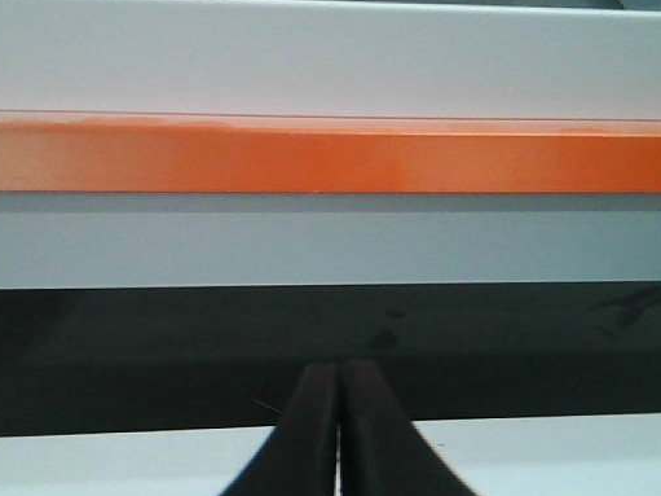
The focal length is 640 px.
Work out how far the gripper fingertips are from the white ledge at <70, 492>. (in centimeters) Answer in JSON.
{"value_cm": 15.4}
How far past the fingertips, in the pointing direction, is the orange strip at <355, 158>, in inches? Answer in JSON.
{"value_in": 3.8}
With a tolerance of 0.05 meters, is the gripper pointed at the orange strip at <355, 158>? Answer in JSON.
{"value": true}
